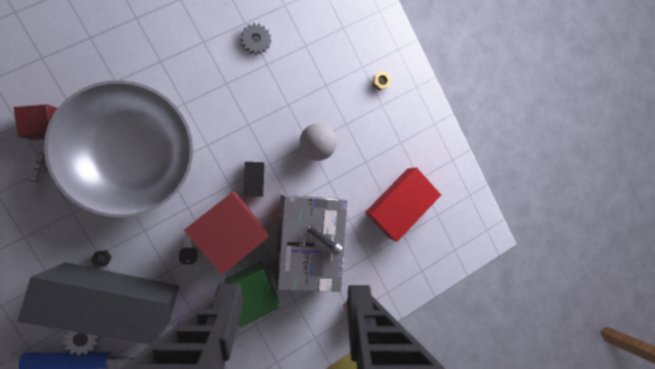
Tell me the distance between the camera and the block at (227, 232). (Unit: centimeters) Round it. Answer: 37 cm
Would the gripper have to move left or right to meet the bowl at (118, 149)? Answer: Left
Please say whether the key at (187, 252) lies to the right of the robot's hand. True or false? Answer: False
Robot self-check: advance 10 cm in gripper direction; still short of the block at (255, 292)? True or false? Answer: True
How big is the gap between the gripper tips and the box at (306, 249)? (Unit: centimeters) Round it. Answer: 25 cm
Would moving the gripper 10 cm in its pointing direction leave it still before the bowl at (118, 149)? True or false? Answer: True
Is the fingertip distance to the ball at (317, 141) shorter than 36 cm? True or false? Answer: True
